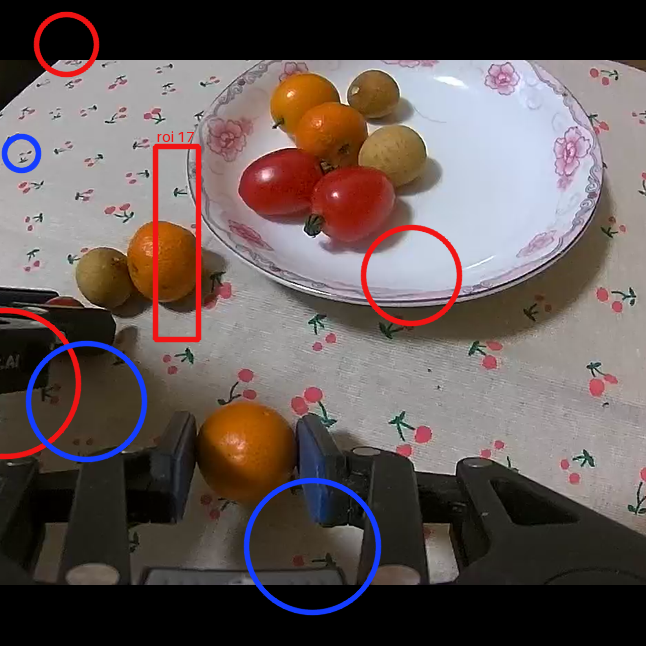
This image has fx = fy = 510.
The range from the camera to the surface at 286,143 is 0.249 m.
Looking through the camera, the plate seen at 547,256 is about 0.166 m away.
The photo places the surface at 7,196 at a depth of 0.271 m.
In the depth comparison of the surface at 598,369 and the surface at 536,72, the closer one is the surface at 598,369.
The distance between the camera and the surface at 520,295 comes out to 0.199 m.
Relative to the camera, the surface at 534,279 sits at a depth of 0.202 m.
